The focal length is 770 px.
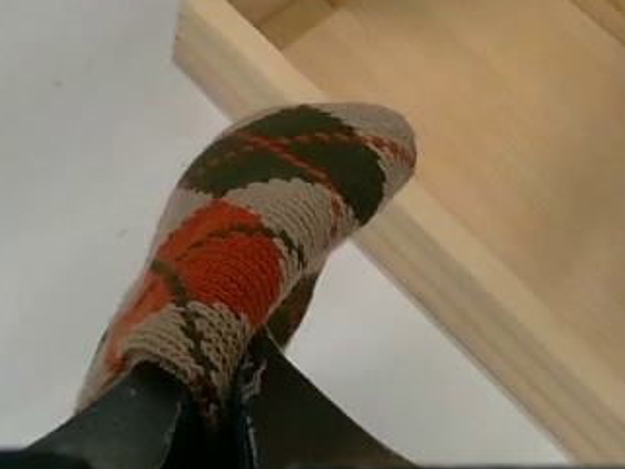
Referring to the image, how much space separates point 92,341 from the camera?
0.322 metres

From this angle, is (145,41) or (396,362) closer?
(396,362)

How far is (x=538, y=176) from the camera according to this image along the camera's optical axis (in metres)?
0.412

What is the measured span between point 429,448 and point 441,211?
0.341 feet

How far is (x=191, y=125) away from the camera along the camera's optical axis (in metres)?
0.376

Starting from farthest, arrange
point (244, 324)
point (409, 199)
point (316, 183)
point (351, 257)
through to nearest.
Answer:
point (351, 257) > point (409, 199) > point (316, 183) > point (244, 324)

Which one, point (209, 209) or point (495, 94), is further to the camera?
point (495, 94)

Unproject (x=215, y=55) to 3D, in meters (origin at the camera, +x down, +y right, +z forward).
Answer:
(-0.085, -0.046, 0.356)

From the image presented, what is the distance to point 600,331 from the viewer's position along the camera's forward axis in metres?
0.385

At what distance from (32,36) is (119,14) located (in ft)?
0.155

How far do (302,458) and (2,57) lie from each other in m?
0.343

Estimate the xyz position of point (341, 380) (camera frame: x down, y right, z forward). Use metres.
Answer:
(0.064, 0.012, 0.344)

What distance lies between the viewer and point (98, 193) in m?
0.349

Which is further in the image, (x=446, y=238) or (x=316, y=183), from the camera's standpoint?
(x=446, y=238)

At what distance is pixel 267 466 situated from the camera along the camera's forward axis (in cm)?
7.4

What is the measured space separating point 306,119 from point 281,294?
0.153 ft

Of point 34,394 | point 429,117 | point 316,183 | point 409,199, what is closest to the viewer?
point 316,183

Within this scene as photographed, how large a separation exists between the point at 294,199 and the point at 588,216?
31.0 cm

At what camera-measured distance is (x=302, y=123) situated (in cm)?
15.8

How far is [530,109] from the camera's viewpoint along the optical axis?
429 mm

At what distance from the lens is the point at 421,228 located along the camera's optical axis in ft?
1.083

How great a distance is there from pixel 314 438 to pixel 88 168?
0.294m

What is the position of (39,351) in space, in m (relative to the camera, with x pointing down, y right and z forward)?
(0.049, -0.115, 0.314)
